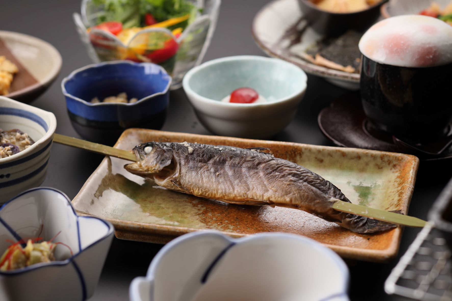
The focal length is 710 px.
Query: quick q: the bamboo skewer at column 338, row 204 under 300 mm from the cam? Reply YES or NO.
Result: NO
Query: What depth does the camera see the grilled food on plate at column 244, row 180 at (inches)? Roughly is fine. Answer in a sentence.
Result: The range from the camera to the grilled food on plate at column 244, row 180 is 17 in.
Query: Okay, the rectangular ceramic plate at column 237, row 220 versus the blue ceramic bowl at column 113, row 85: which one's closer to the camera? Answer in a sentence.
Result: Measured from the camera, the closer of the rectangular ceramic plate at column 237, row 220 and the blue ceramic bowl at column 113, row 85 is the rectangular ceramic plate.
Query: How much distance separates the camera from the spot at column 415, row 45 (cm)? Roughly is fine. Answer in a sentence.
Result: From the viewpoint of this photo, the spot at column 415, row 45 is 46 cm away.
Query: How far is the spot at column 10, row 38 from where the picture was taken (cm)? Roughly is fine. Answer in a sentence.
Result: Seen from the camera, the spot at column 10, row 38 lies at a depth of 62 cm.
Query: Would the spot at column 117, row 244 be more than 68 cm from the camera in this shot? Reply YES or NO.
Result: NO
